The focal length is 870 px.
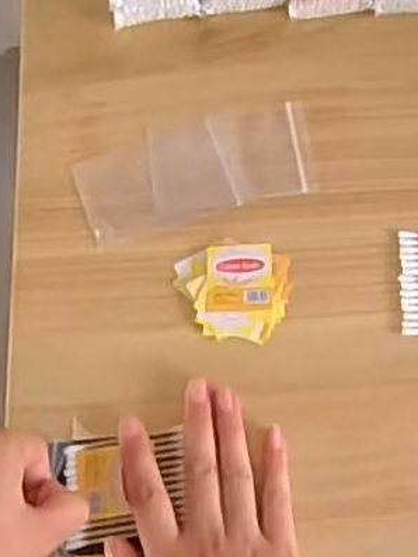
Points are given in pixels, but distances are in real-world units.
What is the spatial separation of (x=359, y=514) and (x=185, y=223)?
20.5 centimetres

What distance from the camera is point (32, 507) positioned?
449mm

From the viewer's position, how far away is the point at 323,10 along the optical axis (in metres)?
0.598

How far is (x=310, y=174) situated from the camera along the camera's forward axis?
556 mm

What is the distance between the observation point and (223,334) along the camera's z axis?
20.42 inches

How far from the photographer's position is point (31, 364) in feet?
1.719

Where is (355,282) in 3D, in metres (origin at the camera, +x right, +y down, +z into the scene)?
(0.089, 0.003, 0.525)

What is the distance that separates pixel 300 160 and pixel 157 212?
98 millimetres

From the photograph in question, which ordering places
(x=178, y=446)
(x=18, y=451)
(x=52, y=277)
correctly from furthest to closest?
(x=52, y=277)
(x=178, y=446)
(x=18, y=451)

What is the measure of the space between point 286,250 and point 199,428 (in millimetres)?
124

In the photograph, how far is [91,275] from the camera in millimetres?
543

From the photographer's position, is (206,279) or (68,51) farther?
(68,51)

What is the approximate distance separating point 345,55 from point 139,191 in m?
0.169

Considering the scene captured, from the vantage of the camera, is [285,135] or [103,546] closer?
[103,546]

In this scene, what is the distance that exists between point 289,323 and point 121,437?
0.385 ft

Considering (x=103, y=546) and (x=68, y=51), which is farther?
(x=68, y=51)

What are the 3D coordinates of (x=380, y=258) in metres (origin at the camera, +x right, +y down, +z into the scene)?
(0.105, -0.012, 0.529)

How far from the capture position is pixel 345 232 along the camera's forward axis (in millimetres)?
538

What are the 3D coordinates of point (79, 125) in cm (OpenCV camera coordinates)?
(-8.4, -10.0, 58.2)

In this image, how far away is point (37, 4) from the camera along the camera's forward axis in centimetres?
62.5

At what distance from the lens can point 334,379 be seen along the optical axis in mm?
502

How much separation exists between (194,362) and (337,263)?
0.350 feet

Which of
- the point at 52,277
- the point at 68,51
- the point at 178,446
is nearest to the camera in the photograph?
the point at 178,446
